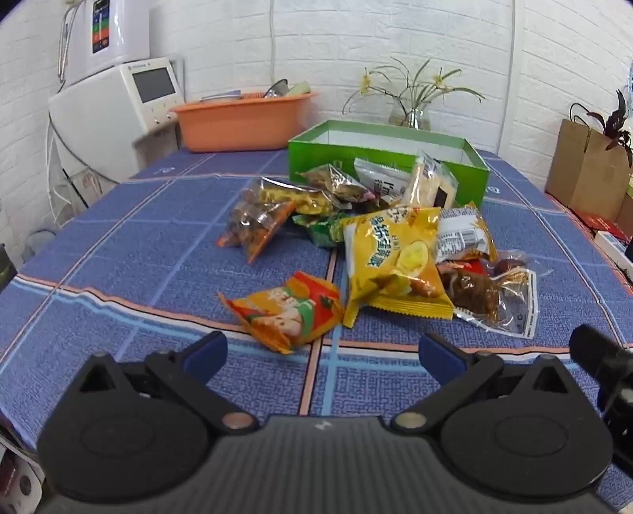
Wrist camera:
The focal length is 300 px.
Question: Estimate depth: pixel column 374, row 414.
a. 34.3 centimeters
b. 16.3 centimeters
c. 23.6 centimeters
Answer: b

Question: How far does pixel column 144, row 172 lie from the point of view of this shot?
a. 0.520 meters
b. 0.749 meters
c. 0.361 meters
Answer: a

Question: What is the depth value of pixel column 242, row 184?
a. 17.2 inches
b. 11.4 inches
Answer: a

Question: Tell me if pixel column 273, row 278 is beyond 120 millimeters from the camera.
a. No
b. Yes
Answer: b

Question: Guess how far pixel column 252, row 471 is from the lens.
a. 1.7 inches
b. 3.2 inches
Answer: a

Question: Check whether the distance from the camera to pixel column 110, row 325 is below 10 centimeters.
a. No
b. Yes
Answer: a

